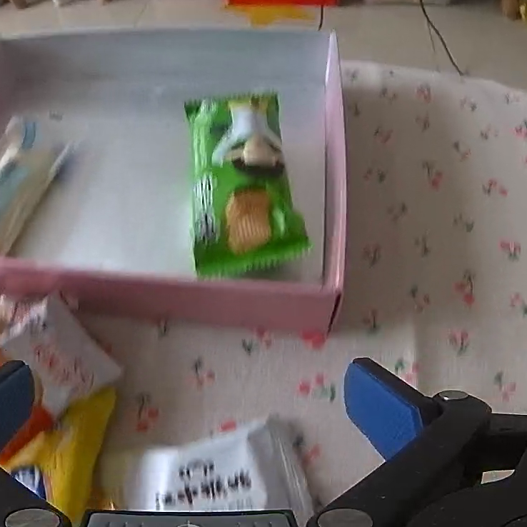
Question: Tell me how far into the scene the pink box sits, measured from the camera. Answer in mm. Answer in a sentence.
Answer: Its depth is about 303 millimetres.

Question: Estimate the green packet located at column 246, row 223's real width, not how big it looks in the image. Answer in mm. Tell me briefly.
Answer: About 47 millimetres.

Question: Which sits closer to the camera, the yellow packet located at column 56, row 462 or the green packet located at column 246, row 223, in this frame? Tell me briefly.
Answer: Closer: the yellow packet

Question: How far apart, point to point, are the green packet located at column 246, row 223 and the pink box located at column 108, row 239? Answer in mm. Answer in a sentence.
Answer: It comes to 89 millimetres.

